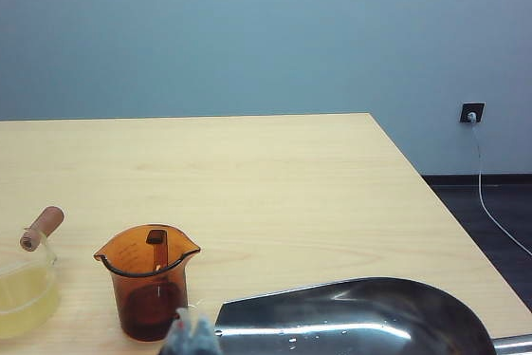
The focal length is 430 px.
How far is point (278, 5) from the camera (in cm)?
162.2
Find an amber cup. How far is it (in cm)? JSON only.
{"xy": [148, 279], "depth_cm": 27.9}
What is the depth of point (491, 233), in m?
1.663
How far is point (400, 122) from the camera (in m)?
1.868
